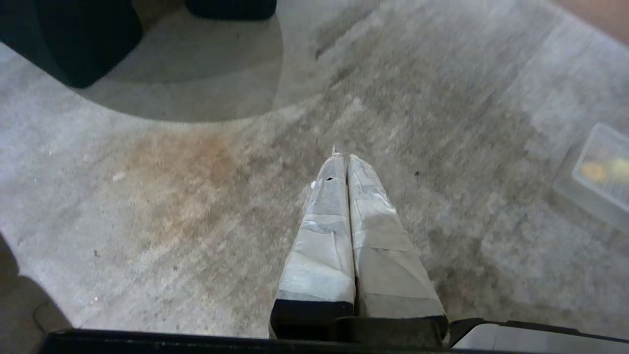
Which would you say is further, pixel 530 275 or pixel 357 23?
pixel 357 23

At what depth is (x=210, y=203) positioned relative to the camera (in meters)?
0.699

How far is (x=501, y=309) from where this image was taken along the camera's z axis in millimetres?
655

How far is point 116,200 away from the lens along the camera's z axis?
689mm

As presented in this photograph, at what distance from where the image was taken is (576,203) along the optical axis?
0.749m

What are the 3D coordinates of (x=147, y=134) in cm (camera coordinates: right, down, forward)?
(-39.7, -11.4, 75.1)

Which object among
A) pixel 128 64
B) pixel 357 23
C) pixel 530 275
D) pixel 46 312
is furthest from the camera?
pixel 357 23

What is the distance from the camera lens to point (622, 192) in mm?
710

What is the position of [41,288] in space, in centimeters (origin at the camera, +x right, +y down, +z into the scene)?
(-53.6, 20.9, 61.8)

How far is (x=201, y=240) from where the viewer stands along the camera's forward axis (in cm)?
66.8

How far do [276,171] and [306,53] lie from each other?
359mm

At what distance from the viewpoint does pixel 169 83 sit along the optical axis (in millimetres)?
807

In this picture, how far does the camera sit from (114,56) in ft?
2.597

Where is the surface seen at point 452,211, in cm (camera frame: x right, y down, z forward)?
(31.8, 6.7, 72.5)

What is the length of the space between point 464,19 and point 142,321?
3.762ft

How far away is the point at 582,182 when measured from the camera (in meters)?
0.687

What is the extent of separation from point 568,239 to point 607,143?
252 millimetres

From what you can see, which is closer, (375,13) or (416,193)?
(416,193)

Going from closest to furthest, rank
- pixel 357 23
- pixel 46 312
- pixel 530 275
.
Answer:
pixel 46 312
pixel 530 275
pixel 357 23

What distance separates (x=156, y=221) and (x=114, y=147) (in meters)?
0.217

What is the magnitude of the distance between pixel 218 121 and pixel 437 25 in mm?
697

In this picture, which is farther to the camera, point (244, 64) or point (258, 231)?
point (244, 64)

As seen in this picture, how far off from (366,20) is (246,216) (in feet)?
2.187
